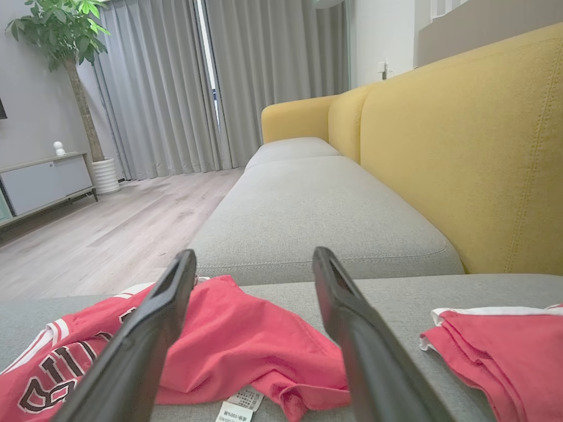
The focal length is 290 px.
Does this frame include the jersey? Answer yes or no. Yes
